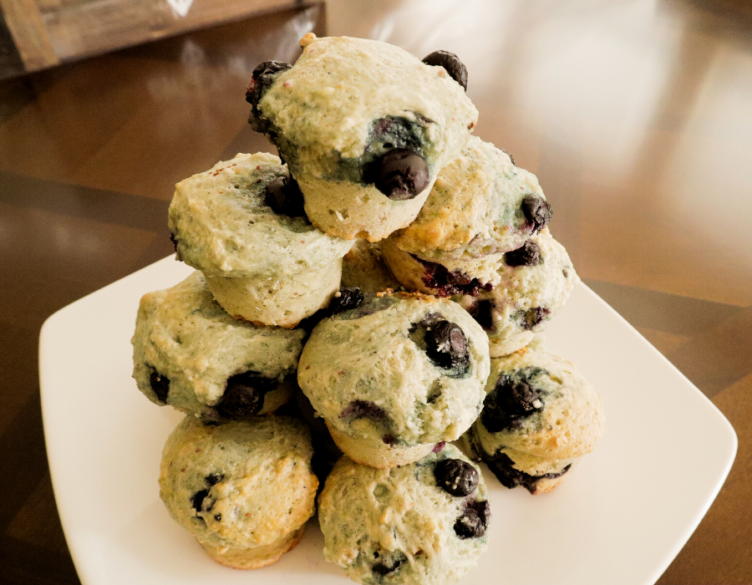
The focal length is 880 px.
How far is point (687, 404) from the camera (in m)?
0.28
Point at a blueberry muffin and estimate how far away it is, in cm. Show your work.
Position in the image: (362, 129)
Endpoints: (248, 87), (450, 160)
Apparent span = √((450 − 248)² + (160 − 87)²) = 215 px
Actual span ≈ 4.7 cm
Depth = focal length × actual span ÷ apparent span = 880 × 4.7 ÷ 215 = 19.2 cm
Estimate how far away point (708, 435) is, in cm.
27.7
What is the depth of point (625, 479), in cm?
26.8
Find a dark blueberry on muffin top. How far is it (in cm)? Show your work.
Position in the image: (456, 476)
Endpoints: (434, 469), (477, 485)
Apparent span = √((477 − 434)² + (485 − 469)²) = 46 px
Actual span ≈ 1.2 cm
Depth = focal length × actual span ÷ apparent span = 880 × 1.2 ÷ 46 = 23.0 cm
